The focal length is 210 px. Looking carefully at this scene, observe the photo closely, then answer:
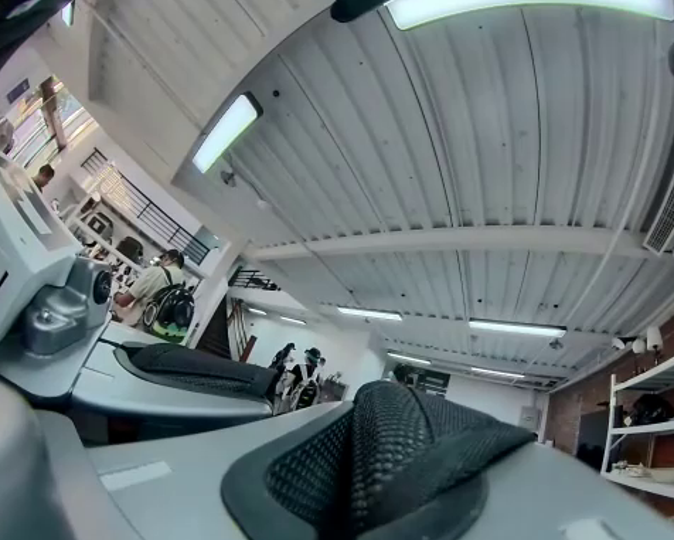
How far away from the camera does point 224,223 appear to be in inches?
142.18

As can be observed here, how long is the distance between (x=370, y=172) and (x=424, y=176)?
1.511 ft

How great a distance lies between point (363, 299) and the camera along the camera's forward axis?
411.9 centimetres

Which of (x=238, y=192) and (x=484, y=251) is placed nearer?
(x=484, y=251)

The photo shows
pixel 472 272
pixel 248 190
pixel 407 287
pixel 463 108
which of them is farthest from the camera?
pixel 407 287

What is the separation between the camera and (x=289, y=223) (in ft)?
9.662

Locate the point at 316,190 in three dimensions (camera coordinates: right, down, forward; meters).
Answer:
(-0.223, -0.841, 2.254)

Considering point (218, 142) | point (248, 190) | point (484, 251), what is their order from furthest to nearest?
point (248, 190) > point (484, 251) > point (218, 142)

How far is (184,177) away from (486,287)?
4495 millimetres

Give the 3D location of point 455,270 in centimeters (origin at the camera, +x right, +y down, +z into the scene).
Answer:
(139.7, -2.6, 232.9)

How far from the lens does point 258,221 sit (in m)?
3.240

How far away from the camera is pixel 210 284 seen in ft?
10.992

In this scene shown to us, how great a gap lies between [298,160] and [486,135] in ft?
5.259

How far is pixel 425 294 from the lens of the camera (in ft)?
9.964

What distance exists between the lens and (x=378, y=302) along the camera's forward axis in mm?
3955

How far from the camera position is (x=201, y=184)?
9.556 ft

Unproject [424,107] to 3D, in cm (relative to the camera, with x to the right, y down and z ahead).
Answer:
(53.5, -108.5, 118.6)

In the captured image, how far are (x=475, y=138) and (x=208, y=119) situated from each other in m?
2.173

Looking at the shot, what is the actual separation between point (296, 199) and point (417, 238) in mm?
1428

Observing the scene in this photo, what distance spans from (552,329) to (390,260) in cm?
217.7

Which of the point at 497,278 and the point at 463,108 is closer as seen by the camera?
the point at 463,108

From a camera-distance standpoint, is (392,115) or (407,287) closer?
(392,115)

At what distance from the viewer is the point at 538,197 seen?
3.989 feet
